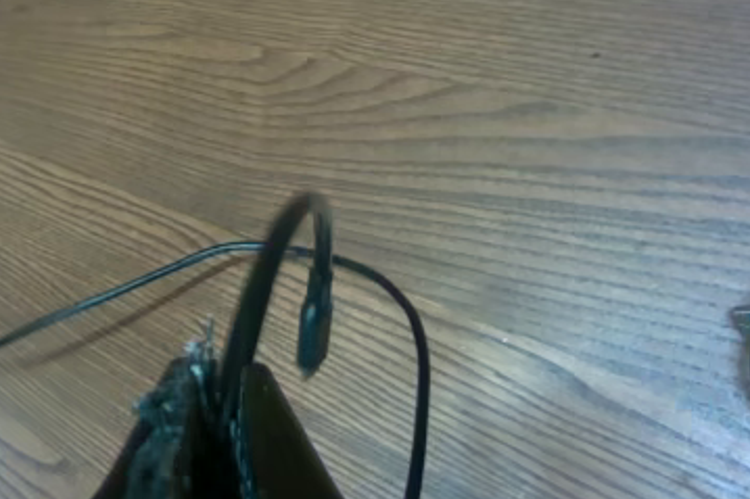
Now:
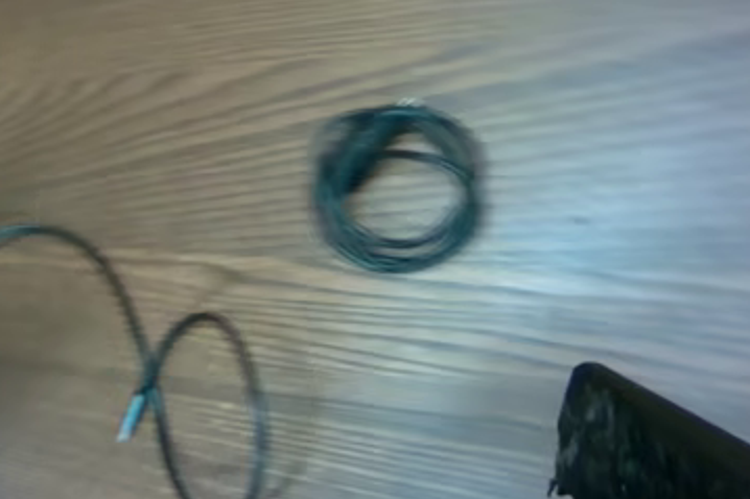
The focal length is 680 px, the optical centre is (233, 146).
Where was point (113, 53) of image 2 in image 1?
[457, 55]
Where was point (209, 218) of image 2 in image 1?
[556, 299]
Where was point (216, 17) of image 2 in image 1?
[620, 51]
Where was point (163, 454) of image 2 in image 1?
out of view
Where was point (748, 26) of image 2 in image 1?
out of view
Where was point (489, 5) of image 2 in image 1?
out of view
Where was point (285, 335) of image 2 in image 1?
[645, 496]
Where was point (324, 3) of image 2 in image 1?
out of view
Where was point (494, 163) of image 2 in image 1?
out of view
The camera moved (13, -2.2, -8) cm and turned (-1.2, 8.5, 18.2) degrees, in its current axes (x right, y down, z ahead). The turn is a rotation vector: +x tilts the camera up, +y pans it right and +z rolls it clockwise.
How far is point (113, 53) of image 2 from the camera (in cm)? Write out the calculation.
Match in image 1: (457, 55)
Lens distortion: small
Corrected for the turn = (457, 55) rotated by (1.2, -8.5, -18.2) degrees = (312, -4)
Shift in x = 312 - 113 = 199 px
Pixels from centre = 312 - 233 = 79 px
Depth = (focal length * move right - pixels from centre * move ahead) / shift = (680 * 13 - 79 * (-8)) / 199 = (8840 - (-632)) / 199 = 9472 / 199 = 47.6 cm
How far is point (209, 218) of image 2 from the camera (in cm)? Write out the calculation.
Match in image 1: (556, 299)
Lens distortion: small
Corrected for the turn = (556, 299) rotated by (1.2, -8.5, -18.2) degrees = (467, 189)
Shift in x = 467 - 209 = 258 px
Pixels from centre = 467 - 233 = 234 px
Depth = (focal length * move right - pixels from centre * move ahead) / shift = (680 * 13 - 234 * (-8)) / 258 = (8840 - (-1872)) / 258 = 10712 / 258 = 41.5 cm
